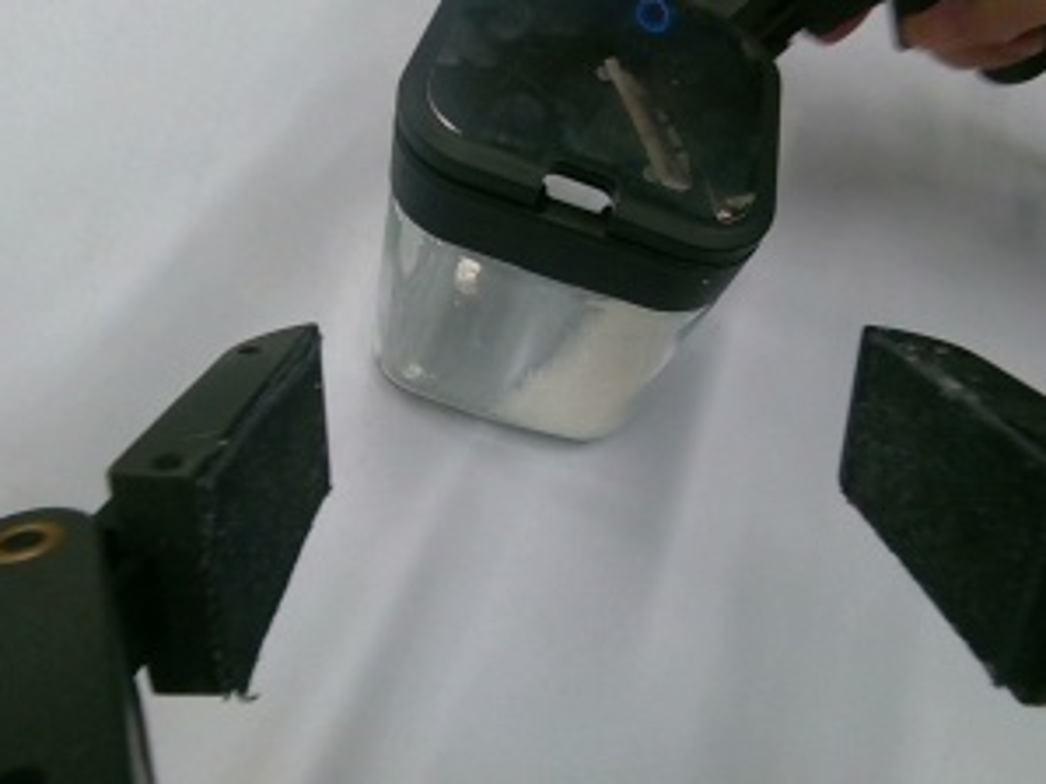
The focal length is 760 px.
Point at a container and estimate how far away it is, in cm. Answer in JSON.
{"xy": [585, 141], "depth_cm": 13.8}
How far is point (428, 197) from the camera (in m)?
0.140
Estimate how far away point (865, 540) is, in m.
0.210
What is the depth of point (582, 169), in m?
0.135
